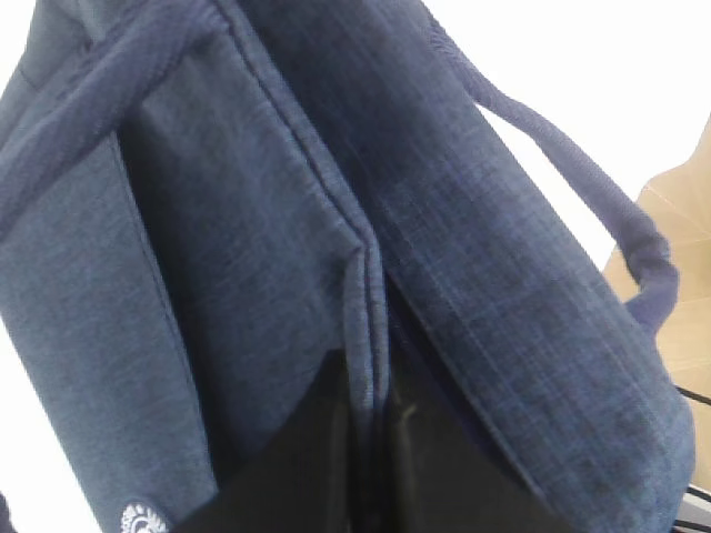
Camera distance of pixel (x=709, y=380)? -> around 117.6 cm
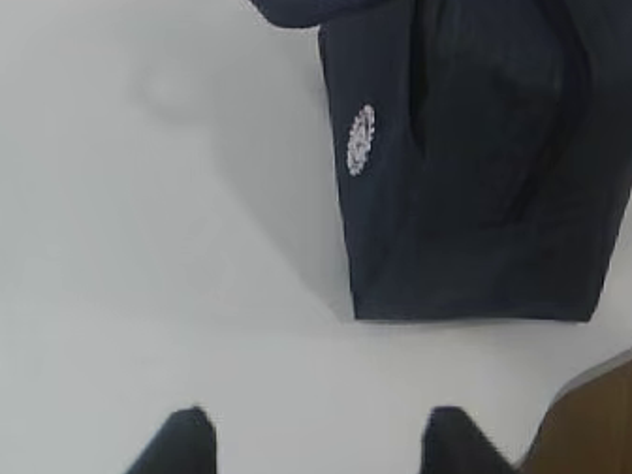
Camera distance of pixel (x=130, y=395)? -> around 44.8 cm
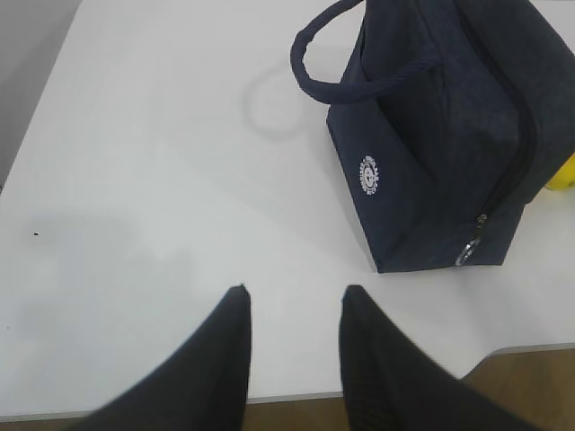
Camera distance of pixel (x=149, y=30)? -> around 60.6 cm
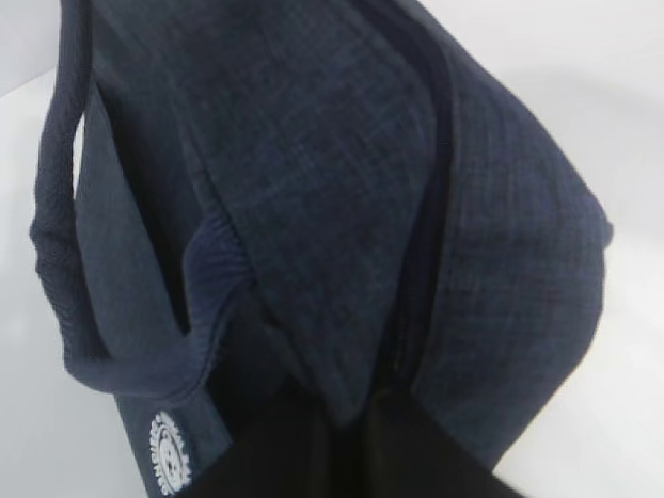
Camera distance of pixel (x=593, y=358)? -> around 30.5 cm
